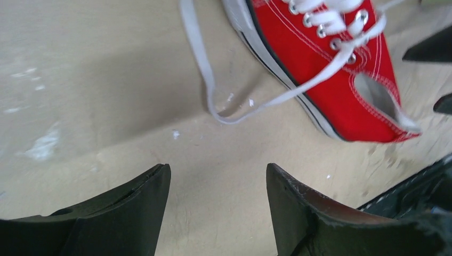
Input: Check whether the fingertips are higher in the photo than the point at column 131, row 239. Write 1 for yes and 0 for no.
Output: 1
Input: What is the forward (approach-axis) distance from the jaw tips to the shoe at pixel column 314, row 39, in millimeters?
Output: Roughly 76 millimeters
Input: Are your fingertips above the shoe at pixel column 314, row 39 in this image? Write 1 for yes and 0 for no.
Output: 0
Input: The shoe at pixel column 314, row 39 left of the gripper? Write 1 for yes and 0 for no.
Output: 0
